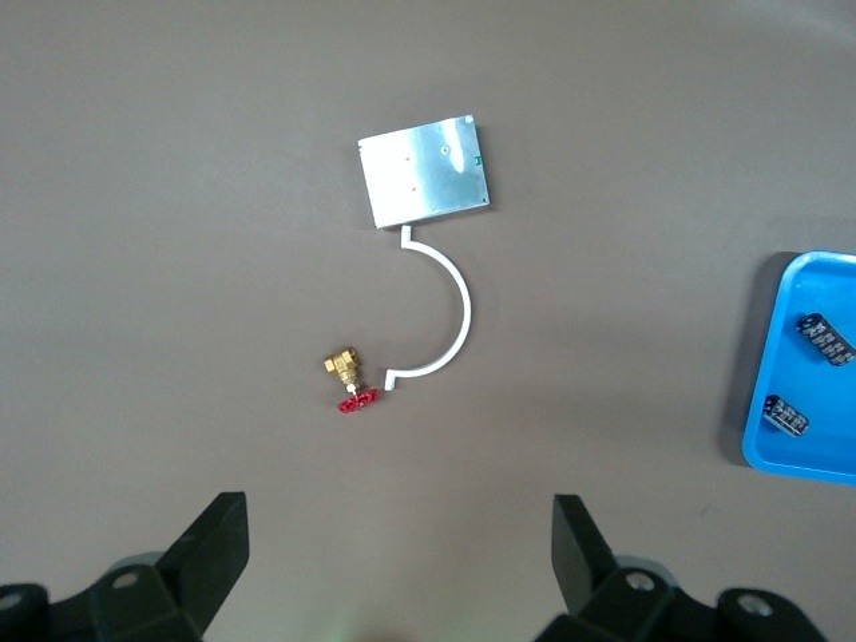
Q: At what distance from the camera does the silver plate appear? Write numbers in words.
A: Fifty-seven centimetres
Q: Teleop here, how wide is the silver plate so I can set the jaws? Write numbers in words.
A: Thirteen centimetres
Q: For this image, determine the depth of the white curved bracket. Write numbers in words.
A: Sixty centimetres
